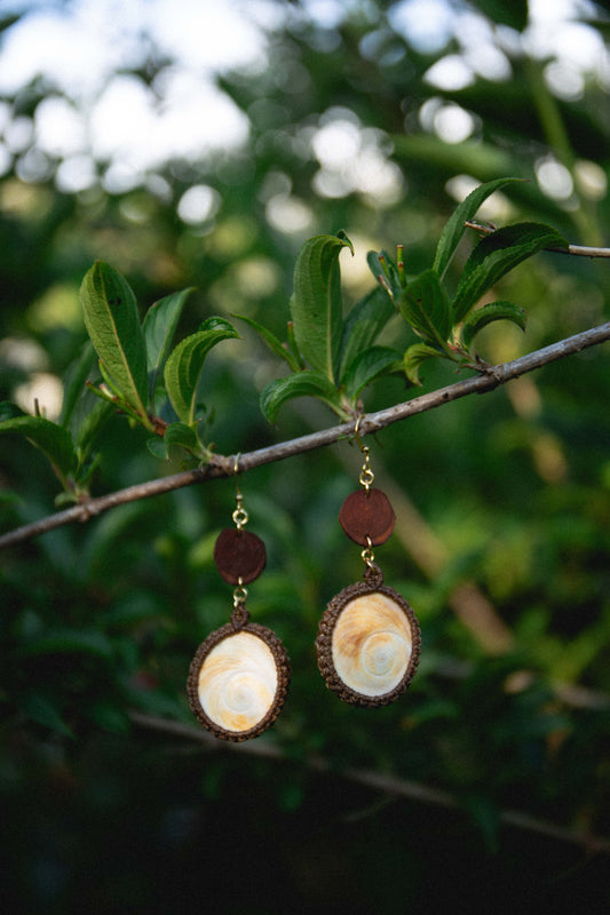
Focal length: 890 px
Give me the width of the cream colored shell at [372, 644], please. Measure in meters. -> 0.019 m.
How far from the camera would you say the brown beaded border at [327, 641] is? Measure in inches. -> 8.3 in.
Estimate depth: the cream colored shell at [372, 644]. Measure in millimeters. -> 211 mm.
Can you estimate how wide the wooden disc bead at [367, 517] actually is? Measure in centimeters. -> 1.4 cm.
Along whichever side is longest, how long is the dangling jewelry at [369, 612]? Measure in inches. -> 2.7 in.
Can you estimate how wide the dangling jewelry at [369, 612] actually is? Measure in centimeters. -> 2.1 cm.
